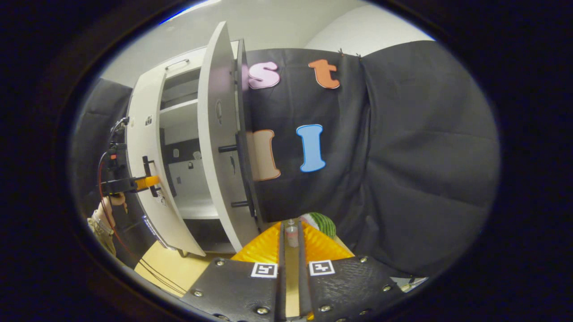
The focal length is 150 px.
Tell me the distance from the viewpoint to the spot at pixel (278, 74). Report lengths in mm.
656mm.
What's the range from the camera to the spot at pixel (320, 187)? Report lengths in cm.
82.3cm.
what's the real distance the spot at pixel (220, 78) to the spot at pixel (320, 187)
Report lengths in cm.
77.9cm.
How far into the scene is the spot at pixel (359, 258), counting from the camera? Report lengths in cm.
6.3cm.
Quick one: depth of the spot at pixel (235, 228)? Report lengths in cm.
19.1cm.
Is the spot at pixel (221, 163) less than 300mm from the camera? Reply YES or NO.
YES.
